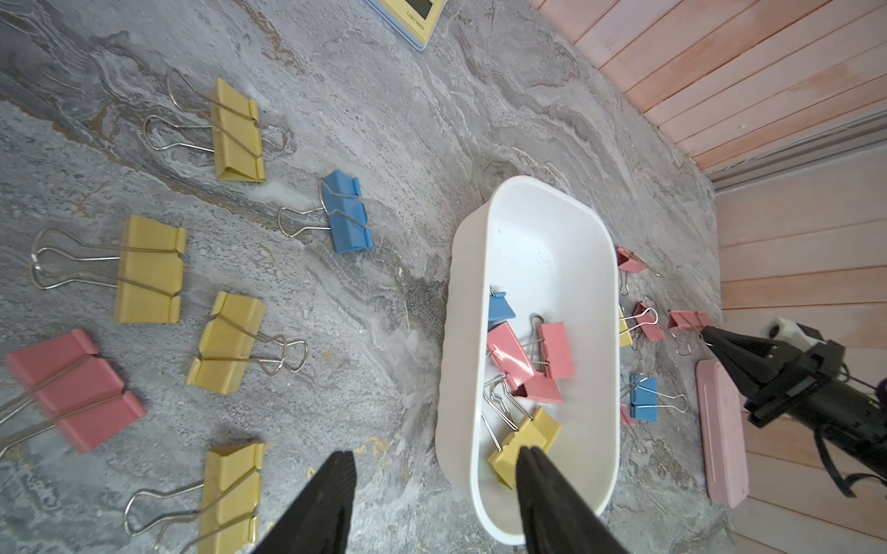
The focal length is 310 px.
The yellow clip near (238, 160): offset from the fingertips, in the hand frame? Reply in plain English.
Go 11.6 centimeters to the left, 6.6 centimeters up and 13.3 centimeters forward.
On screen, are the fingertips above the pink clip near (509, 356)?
No.
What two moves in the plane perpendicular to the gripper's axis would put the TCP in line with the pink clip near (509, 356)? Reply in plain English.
To center the pink clip near (509, 356) on the tool axis, the gripper moves 6.4 centimeters to the right and 8.6 centimeters down.
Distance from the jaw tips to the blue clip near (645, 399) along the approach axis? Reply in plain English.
Approx. 22.5 centimeters.
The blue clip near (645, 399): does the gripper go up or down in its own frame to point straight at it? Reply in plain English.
For pointing at the blue clip near (645, 399), the required vertical shift in gripper coordinates is down.
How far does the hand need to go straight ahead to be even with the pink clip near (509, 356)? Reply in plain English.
Approximately 15.0 centimeters.
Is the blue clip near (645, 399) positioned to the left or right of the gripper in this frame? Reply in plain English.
Looks like right.
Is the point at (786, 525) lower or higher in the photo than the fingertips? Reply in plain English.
The point at (786, 525) is lower in the photo.
